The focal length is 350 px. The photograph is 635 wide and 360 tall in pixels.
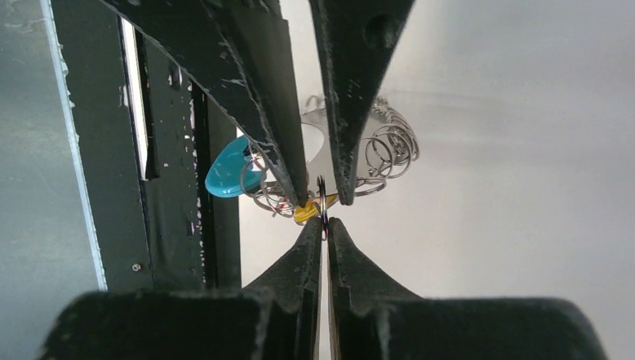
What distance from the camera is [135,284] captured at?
15.84 inches

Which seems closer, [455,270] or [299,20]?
[299,20]

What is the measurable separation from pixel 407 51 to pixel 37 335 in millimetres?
555

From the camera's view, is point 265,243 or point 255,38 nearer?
point 255,38

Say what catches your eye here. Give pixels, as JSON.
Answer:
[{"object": "yellow-orange key", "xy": [307, 213]}]

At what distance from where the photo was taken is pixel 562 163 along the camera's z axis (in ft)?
1.032

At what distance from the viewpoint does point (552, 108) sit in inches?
11.79

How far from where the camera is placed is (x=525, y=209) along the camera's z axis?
0.333m

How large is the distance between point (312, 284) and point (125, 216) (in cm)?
35.6

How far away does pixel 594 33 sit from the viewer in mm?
276

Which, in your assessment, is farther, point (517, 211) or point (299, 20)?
point (517, 211)

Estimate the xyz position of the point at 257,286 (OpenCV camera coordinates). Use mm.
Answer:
(-14, 24, 81)

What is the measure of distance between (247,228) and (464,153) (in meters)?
0.229

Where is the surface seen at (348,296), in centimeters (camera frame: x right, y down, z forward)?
(0.6, 2.3, 6.9)

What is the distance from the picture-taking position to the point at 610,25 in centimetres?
27.3

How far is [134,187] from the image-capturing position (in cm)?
36.2

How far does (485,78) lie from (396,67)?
0.253ft

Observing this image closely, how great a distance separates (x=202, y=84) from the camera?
0.287 feet
